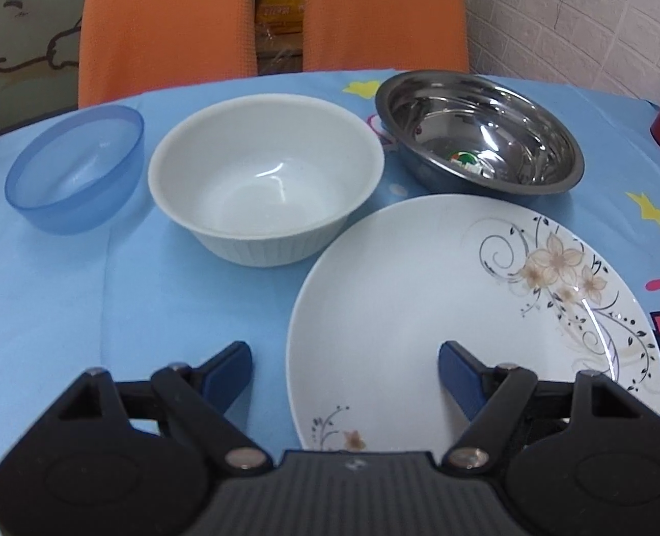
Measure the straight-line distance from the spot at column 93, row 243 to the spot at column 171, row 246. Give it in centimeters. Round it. ~5 centimeters
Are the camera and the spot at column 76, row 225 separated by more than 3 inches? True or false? true
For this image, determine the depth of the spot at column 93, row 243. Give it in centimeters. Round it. ~19 centimeters
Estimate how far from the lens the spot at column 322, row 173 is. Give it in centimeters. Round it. ~21 centimeters
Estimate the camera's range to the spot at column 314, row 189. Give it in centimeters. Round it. ~22 centimeters
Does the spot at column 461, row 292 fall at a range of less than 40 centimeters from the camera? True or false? true
